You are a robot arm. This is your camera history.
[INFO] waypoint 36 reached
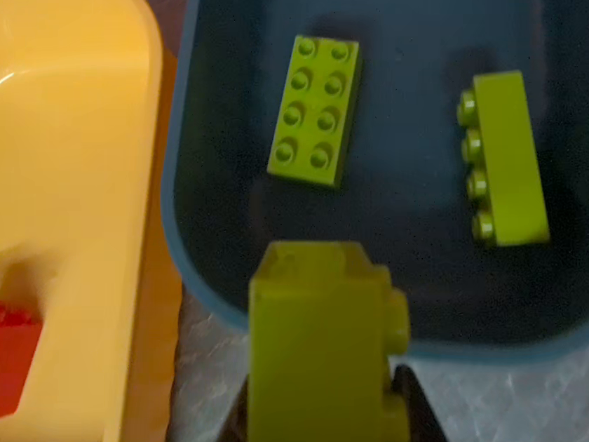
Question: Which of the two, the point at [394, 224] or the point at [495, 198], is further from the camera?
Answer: the point at [394, 224]

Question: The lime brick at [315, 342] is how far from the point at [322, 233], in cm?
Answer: 15.0 cm

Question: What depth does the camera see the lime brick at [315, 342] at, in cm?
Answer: 7.3 cm

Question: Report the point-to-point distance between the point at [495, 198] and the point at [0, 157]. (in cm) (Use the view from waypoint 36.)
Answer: 25.6 cm

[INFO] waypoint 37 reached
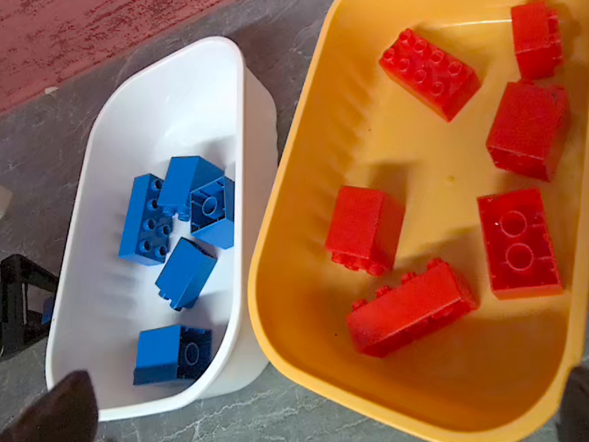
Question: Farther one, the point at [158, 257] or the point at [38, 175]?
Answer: the point at [38, 175]

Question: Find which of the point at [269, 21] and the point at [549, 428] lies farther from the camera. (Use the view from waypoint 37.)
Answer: the point at [269, 21]

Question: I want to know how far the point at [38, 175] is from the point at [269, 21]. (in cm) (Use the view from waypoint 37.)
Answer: 33.3 cm

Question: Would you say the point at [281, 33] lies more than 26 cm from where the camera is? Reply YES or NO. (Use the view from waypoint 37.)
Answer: YES

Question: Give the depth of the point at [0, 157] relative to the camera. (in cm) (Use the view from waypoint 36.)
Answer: 26.8 cm

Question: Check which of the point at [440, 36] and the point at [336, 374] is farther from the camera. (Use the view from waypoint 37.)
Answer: the point at [440, 36]

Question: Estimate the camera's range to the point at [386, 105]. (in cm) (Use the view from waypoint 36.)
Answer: 22.1 cm

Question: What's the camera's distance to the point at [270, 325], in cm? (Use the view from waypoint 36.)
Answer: 7.3 cm

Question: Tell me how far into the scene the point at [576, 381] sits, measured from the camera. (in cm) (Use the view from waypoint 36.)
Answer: 19.9 cm

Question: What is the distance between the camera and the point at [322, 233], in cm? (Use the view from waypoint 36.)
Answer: 22.2 cm

